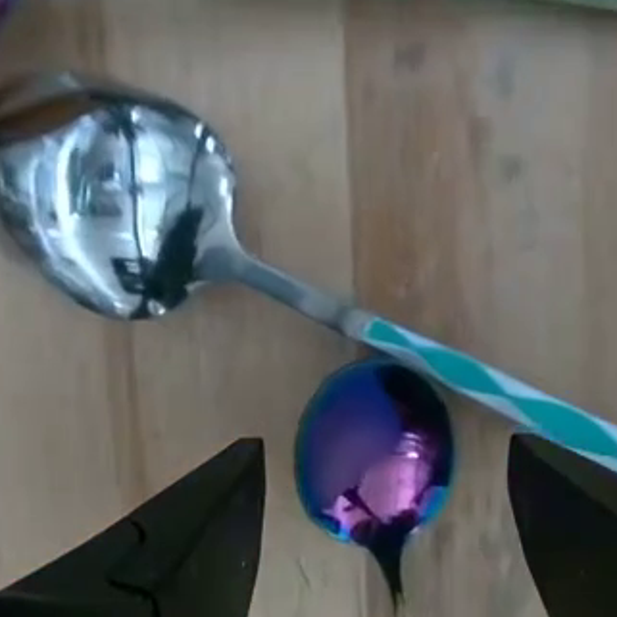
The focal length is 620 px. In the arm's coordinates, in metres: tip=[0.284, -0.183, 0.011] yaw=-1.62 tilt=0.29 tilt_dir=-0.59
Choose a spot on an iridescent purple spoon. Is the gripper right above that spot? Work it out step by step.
Iridescent purple spoon: pixel (370, 452)
Where the gripper would land: (376, 448)
Error right in the picture ≈ -0.002 m
Error up in the picture ≈ -0.001 m
Picture right, in the arm's axes = (cos(yaw), sin(yaw)) = (cos(-1.62), sin(-1.62)) = (-0.049, -0.999)
Picture up, in the arm's axes = (-sin(yaw), cos(yaw)) = (0.999, -0.049)
Move = error right · picture right + error up · picture up = -0.002 · (-0.049, -0.999) + (-0.001) · (0.999, -0.049) = (-0.001, 0.002) m
New position = tip + move = (0.284, -0.183) + (-0.001, 0.002) = (0.283, -0.181) m
Distance to move = √((-0.001)² + 0.002²) = 0.002 m
Lined up (within 0.02 m)? 0.002 < 0.02, so yes
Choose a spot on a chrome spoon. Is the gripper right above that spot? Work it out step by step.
Chrome spoon: pixel (120, 202)
Where the gripper would land: (376, 448)
Error right in the picture ≈ -0.045 m
Error up in the picture ≈ 0.045 m
Picture right, in the arm's axes = (cos(yaw), sin(yaw)) = (cos(-1.62), sin(-1.62)) = (-0.049, -0.999)
Picture up, in the arm's axes = (-sin(yaw), cos(yaw)) = (0.999, -0.049)
Move = error right · picture right + error up · picture up = -0.045 · (-0.049, -0.999) + 0.045 · (0.999, -0.049) = (0.047, 0.043) m
New position = tip + move = (0.284, -0.183) + (0.047, 0.043) = (0.331, -0.140) m
Distance to move = √(0.047² + 0.043²) = 0.064 m
Lined up (within 0.02 m)? 0.064 ≥ 0.02, so no
